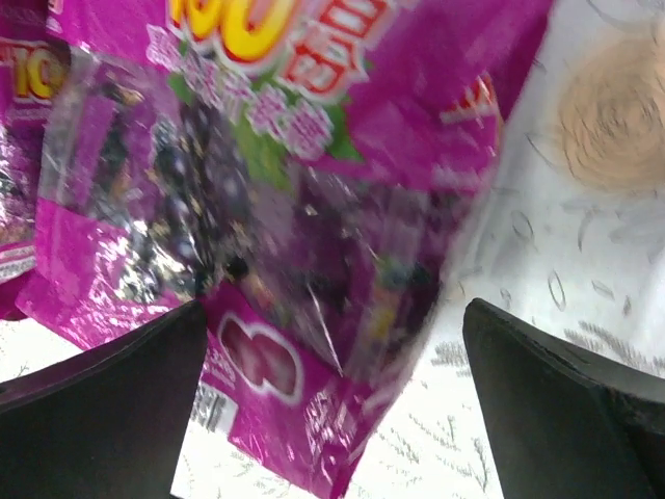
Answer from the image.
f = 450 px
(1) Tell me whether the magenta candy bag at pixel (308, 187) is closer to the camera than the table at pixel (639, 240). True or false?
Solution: true
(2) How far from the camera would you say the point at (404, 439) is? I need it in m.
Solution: Looks like 0.189 metres.
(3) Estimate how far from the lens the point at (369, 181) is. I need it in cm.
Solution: It's about 9.8 centimetres away.
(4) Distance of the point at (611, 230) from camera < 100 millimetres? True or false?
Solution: false
